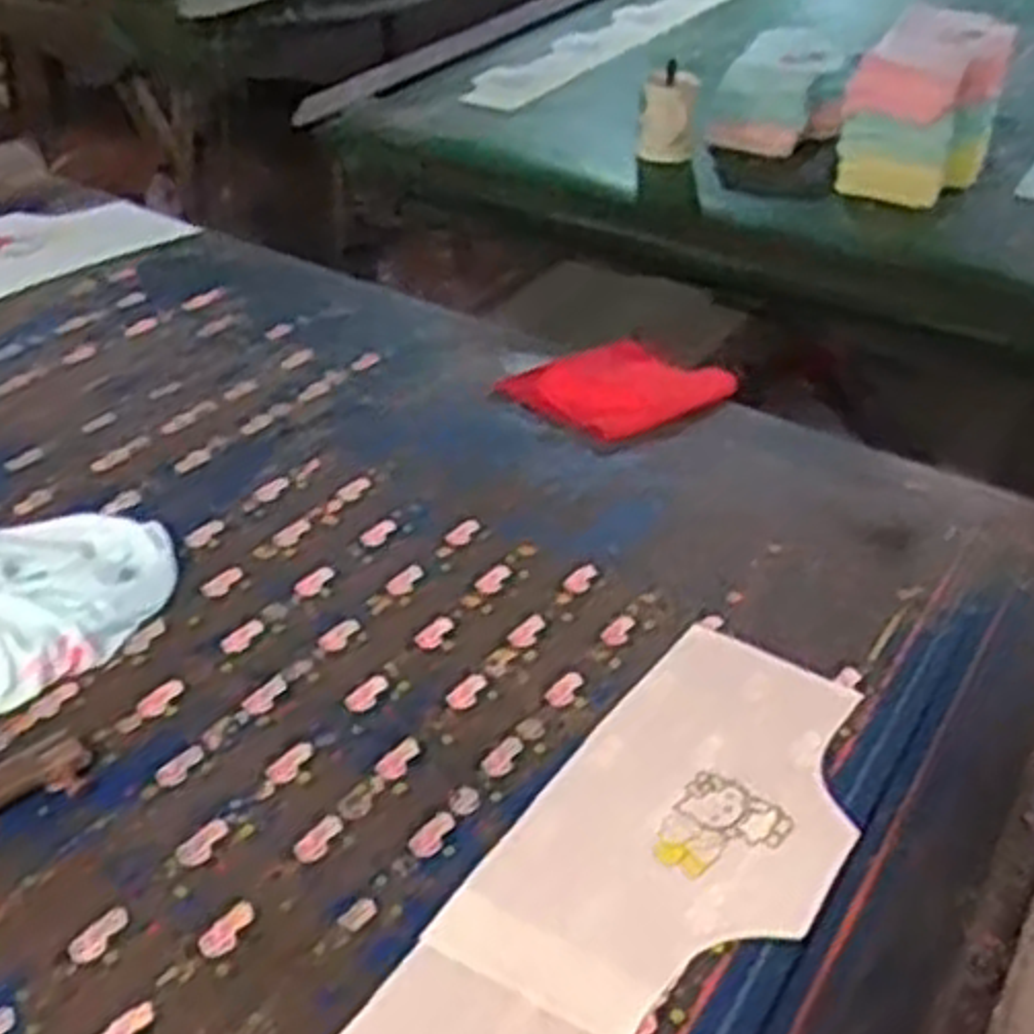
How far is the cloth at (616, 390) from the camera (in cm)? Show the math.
Opposite edges: (495, 389), (738, 382)
Actual size ≈ 21.4 cm
Size in the image = √((738 - 495)² + (389 - 382)²) = 243 px
Focal length ≈ 1340 px
Depth = focal length × actual size / size in the image = 1340 × 21.4 / 243 = 118.0 cm
